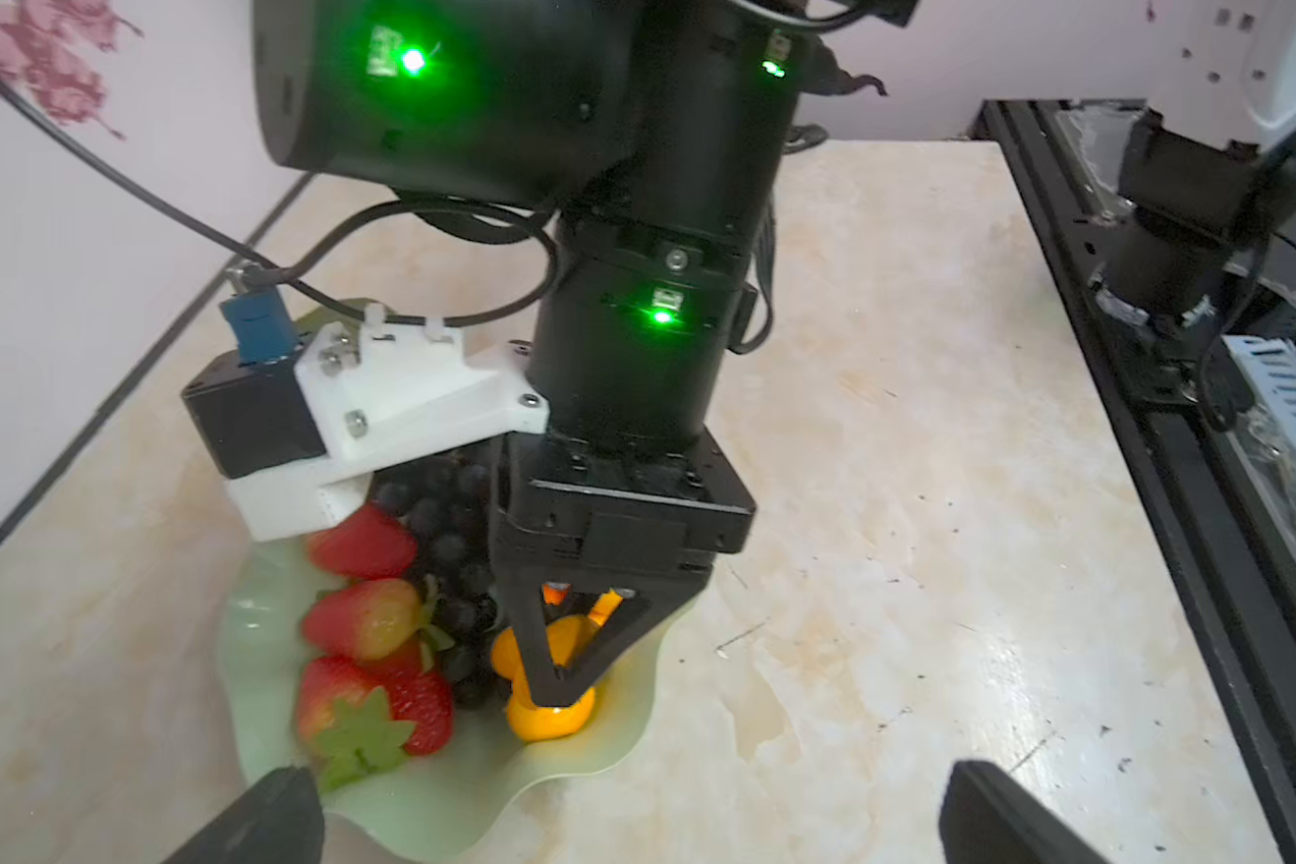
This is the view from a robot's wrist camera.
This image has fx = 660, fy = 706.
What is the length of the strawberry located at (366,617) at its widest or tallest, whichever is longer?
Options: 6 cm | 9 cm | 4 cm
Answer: 6 cm
